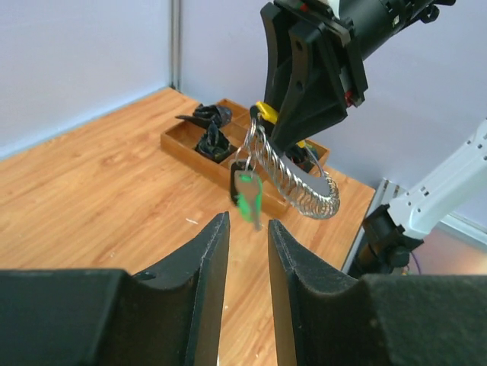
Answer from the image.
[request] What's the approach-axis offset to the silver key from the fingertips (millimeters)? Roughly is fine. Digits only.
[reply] 71
